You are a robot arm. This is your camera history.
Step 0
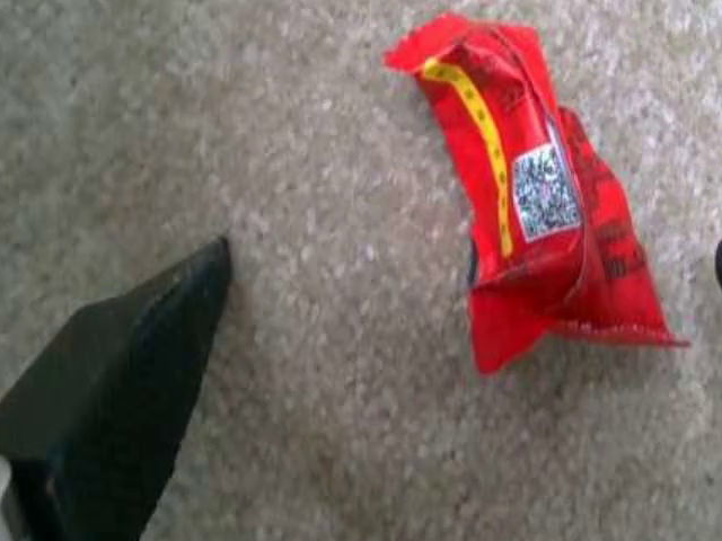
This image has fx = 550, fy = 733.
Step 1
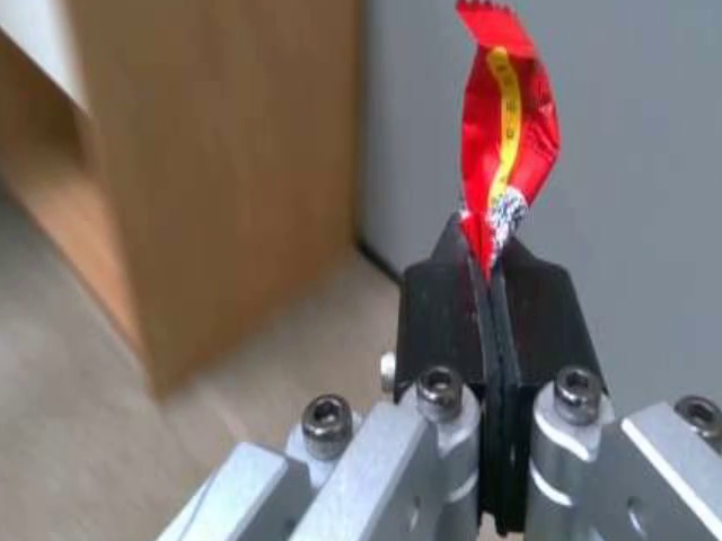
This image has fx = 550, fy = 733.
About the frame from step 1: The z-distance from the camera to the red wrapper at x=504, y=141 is 5 inches.
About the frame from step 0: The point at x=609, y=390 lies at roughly 5 inches from the camera.
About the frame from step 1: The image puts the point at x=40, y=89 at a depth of 31 inches.
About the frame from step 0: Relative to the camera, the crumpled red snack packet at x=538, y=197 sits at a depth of 4 inches.
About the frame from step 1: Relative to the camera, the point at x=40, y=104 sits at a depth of 31 inches.
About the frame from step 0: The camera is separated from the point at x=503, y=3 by 5 inches.
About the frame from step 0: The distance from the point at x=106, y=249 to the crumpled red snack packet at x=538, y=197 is 3 inches.
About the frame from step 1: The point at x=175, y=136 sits 21 inches from the camera.
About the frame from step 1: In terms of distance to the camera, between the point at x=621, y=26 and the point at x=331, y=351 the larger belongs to the point at x=331, y=351.
